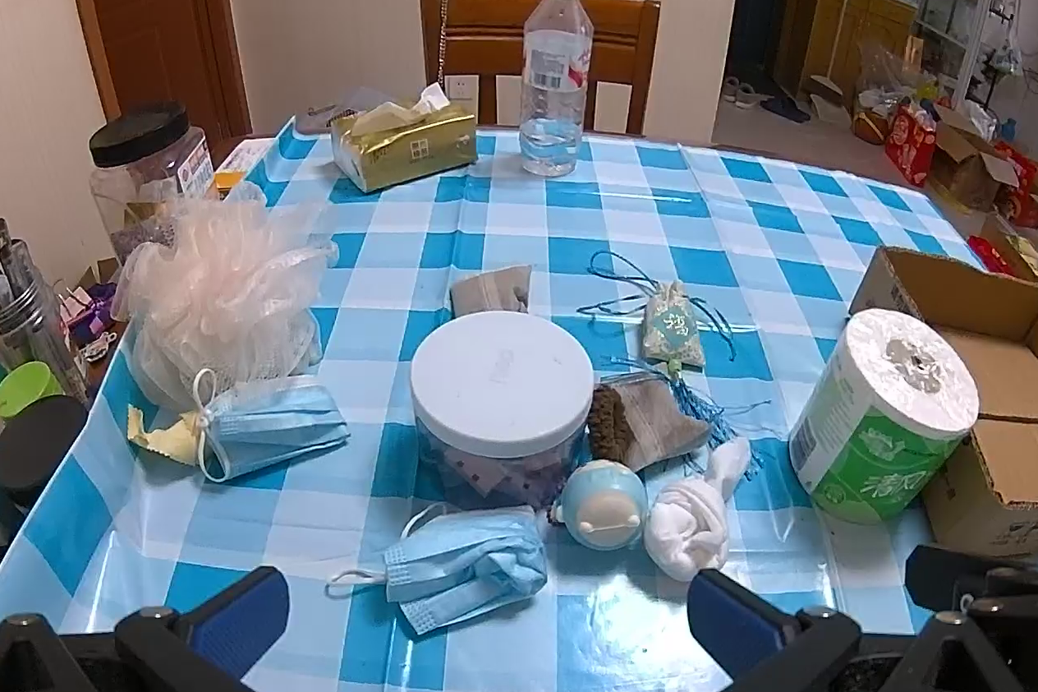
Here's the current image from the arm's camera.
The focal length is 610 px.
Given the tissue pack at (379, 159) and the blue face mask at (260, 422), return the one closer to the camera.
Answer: The nearer one is the blue face mask.
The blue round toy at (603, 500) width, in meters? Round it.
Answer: That'd be about 0.05 m.
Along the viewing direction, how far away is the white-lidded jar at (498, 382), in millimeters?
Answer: The white-lidded jar at (498, 382) sits about 315 mm away.
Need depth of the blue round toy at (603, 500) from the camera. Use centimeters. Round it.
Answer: Around 30 cm.
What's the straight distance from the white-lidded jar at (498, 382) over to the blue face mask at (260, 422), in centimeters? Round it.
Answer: 14 cm
